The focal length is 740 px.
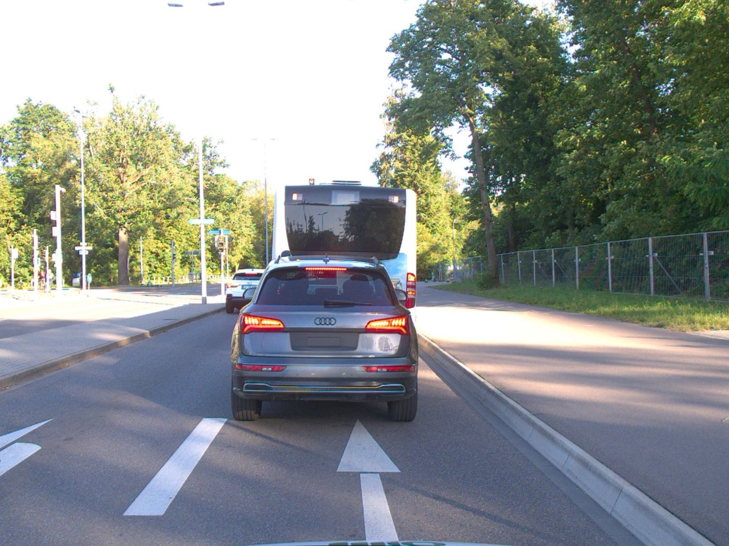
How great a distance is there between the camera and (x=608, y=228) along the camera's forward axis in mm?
28894

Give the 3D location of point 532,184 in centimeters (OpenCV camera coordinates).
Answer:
(994, -497, 4370)

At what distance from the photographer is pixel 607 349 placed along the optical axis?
11.9 meters

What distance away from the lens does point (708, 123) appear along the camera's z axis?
23.0 meters

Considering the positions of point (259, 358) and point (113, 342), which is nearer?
point (259, 358)

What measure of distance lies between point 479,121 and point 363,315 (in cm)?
3492

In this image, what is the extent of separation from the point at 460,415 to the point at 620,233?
22813 millimetres

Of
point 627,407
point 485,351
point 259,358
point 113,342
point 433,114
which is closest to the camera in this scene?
point 259,358

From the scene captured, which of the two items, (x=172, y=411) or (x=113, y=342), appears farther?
(x=113, y=342)

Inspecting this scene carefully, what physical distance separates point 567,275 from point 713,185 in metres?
12.0

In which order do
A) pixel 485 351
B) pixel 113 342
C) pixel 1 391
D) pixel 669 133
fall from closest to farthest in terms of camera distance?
pixel 1 391
pixel 485 351
pixel 113 342
pixel 669 133

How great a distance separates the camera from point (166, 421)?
24.2 feet

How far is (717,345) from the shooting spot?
11.9 metres

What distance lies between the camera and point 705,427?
6267 millimetres

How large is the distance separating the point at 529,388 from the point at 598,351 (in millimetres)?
3734

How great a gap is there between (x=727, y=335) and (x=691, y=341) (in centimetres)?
128

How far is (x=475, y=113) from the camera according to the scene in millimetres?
38110

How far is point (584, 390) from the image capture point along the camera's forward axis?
820cm

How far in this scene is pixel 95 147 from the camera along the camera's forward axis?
67.9 meters

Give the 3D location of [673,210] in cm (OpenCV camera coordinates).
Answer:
(1007, -194, 2423)

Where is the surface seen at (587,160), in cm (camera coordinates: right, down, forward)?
(911, -437, 3017)

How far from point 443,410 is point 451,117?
111 feet

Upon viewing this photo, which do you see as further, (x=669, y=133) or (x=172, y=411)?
(x=669, y=133)
